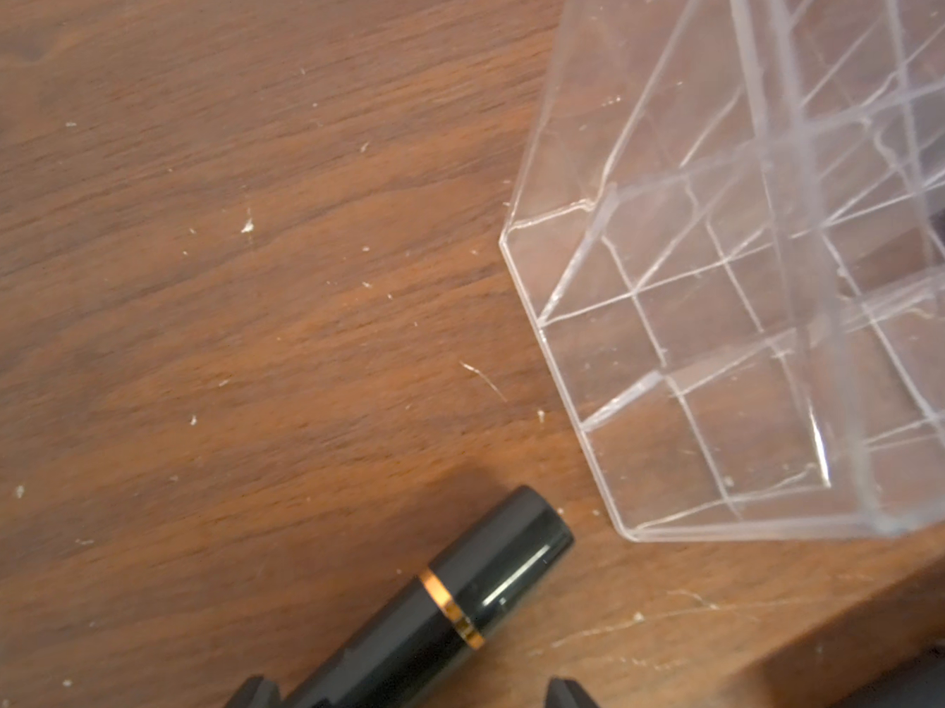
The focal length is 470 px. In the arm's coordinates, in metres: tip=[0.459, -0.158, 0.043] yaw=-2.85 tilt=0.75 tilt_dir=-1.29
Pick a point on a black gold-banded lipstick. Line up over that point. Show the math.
Black gold-banded lipstick: at (440, 618)
Spot straight below the gripper: (406, 682)
Error right in the image ~ 0.008 m
Error up in the image ~ 0.011 m
Image right, in the arm's axes = (cos(yaw), sin(yaw)) = (cos(-2.85), sin(-2.85)) = (-0.958, -0.287)
Image up, in the arm's axes = (-sin(yaw), cos(yaw)) = (0.287, -0.958)
Move = error right * image right + error up * image up = 0.008 * (-0.958, -0.287) + 0.011 * (0.287, -0.958) = (-0.005, -0.013) m
Goal = tip + move = (0.459, -0.158) + (-0.005, -0.013) = (0.454, -0.171) m
Distance to move = sqrt((-0.005)**2 + (-0.013)**2) = 0.014 m
Lined up to begin with (within 0.02 m)? 0.014 < 0.02, so yes
